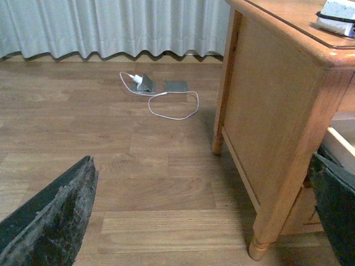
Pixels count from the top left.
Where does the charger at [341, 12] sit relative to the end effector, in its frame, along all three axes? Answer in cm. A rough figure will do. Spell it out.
Right by twenty centimetres, then up by two centimetres, then forward by twenty-six centimetres
